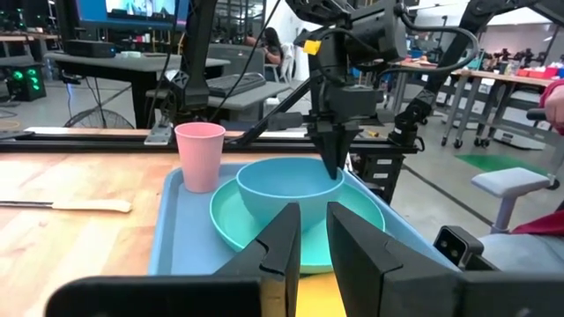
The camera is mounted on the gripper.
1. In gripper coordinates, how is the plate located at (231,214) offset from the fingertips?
left by 9.1 cm; down by 16.5 cm; forward by 27.8 cm
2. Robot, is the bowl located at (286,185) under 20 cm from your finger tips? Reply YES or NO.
NO
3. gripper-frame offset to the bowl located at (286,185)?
left by 0.7 cm; down by 13.8 cm; forward by 32.2 cm
